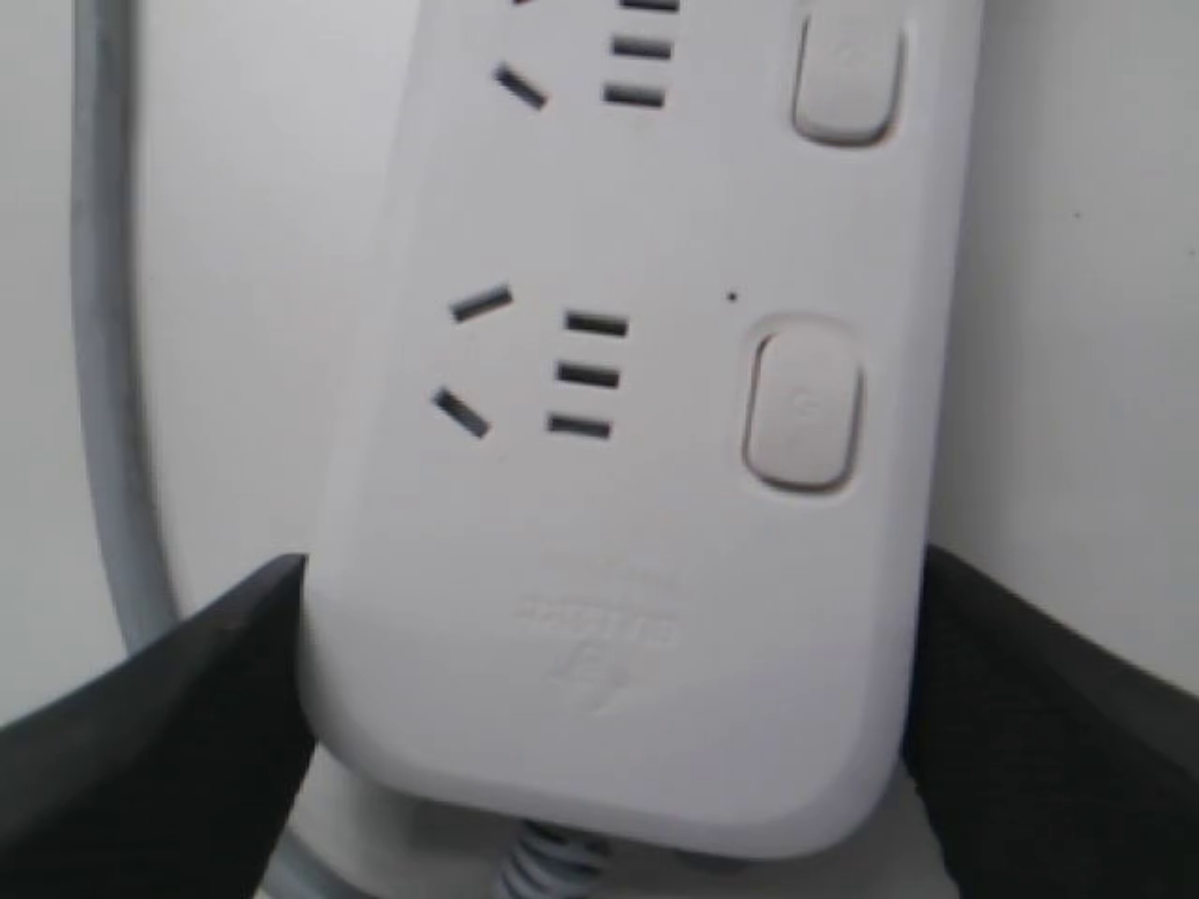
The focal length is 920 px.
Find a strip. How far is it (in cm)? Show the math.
Position in the image: (619, 564)
Edges: (364, 376), (936, 437)
Span in the image = √((936 - 364)² + (437 - 376)²) = 575 px
Physical span ≈ 6.6 cm
Depth = focal length × physical span / span in the image = 920 × 6.6 / 575 = 10.6 cm
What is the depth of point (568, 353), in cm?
10.6
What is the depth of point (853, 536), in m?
0.101
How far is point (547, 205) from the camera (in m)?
0.109
